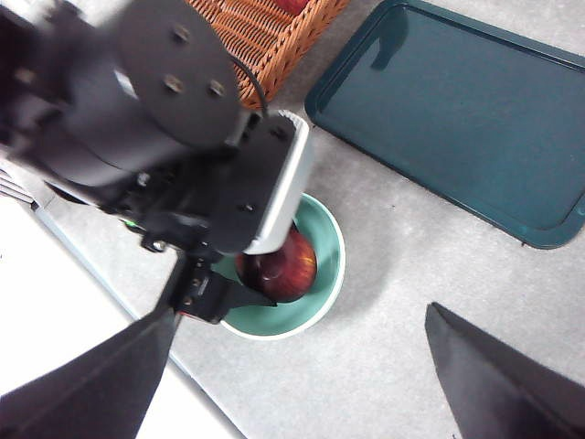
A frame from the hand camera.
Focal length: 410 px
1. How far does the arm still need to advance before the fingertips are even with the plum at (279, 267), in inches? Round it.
approximately 7 inches
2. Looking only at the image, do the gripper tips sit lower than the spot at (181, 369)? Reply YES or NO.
NO
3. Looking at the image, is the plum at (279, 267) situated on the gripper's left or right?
left
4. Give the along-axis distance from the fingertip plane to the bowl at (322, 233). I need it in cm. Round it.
approximately 20 centimetres
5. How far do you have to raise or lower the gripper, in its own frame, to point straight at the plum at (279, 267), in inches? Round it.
down by 3 inches
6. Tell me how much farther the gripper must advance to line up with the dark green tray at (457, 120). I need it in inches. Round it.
approximately 10 inches
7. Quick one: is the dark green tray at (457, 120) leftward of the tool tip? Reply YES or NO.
NO
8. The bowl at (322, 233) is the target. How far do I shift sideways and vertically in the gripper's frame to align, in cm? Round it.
right by 2 centimetres, down by 6 centimetres
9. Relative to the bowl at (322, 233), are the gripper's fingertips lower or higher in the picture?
lower
